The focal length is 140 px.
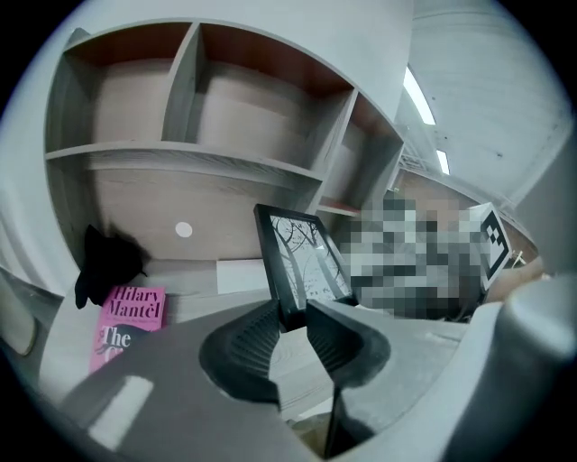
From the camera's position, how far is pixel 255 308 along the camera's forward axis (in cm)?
9.2

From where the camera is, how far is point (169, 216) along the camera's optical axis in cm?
29.0

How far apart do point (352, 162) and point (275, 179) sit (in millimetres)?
286

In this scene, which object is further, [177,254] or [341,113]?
[177,254]

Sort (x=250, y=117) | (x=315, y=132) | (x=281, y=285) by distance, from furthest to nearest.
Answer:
(x=315, y=132)
(x=250, y=117)
(x=281, y=285)

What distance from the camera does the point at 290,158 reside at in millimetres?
347

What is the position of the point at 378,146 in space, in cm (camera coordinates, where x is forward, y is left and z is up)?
(37.7, -30.6, 29.9)

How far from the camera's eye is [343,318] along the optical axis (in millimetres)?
71

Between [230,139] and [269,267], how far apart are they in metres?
0.311

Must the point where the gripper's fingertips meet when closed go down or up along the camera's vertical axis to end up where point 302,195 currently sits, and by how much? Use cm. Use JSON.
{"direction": "up", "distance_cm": 15.0}

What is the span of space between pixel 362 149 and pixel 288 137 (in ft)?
0.927

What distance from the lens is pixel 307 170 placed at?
0.823ft

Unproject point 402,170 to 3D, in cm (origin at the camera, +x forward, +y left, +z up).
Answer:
(362.4, -383.6, 210.8)

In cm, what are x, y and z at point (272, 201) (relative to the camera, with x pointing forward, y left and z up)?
(39.5, 5.2, 9.2)

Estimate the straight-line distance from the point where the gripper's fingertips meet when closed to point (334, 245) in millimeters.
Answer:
95

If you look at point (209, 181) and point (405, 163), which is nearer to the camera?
point (209, 181)

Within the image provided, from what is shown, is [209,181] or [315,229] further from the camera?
[209,181]

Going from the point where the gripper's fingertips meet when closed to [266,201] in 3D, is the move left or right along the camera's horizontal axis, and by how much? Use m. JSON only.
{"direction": "left", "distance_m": 0.077}

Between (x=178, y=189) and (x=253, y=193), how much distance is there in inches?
7.67

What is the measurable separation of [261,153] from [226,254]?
32.3 cm

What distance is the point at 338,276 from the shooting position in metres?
0.151

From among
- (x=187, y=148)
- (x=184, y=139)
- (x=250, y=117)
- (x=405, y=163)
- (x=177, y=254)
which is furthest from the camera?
(x=405, y=163)

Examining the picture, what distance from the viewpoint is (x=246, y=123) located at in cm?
25.9

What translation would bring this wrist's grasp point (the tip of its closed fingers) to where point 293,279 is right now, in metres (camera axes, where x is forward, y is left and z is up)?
(0.021, 0.005, 0.007)

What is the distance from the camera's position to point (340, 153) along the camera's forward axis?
38.9 cm

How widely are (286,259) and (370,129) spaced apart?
0.485 metres

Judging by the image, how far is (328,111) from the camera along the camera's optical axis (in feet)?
0.827
